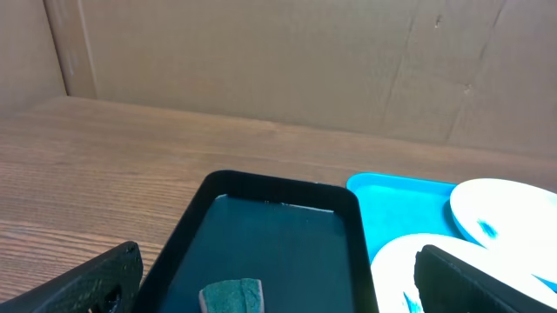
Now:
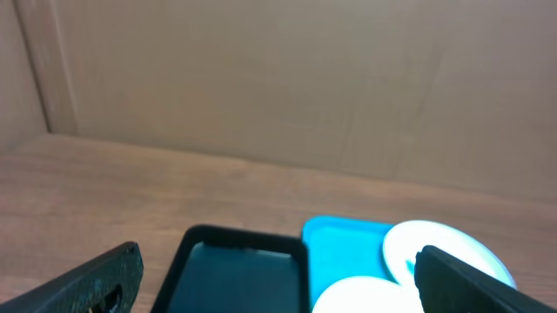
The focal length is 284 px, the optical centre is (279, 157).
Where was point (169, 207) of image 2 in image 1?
[188, 161]
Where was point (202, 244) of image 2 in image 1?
[225, 197]
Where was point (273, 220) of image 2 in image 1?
[309, 177]
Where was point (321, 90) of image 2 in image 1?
[362, 34]
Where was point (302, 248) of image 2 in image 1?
[351, 198]
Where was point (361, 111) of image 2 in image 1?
[409, 59]
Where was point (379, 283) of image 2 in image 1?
[452, 242]
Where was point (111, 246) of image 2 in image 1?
[121, 195]
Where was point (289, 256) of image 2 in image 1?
[331, 213]
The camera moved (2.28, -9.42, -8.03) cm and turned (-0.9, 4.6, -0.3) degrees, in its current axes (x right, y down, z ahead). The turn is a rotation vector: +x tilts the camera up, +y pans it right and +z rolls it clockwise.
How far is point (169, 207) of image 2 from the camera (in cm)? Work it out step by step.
Same point in image 1: (188, 161)
Lens distortion: small
Without the rotation = (188, 161) rotated by (0.9, -4.6, 0.3) degrees = (162, 156)
Parallax in y = 156 − 207 = -51 px
Pixels from centre = 156 − 157 = -1 px
Depth = (focal length × move down − pixels from centre × move ahead) / parallax = (284 × (-9.42) − (-1) × (-8.03)) / (-51) = (-2675.28 − 8.03) / (-51) = -2683.31 / (-51) = 52.6 cm
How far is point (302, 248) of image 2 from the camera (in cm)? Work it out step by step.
Same point in image 1: (351, 198)
Lens distortion: small
Without the rotation = (351, 198) rotated by (0.9, -4.6, 0.3) degrees = (327, 193)
Parallax in y = 193 − 248 = -55 px
Pixels from centre = 193 − 157 = 36 px
Depth = (focal length × move down − pixels from centre × move ahead) / parallax = (284 × (-9.42) − 36 × (-8.03)) / (-55) = (-2675.28 − (-289.08)) / (-55) = -2386.2 / (-55) = 43.4 cm
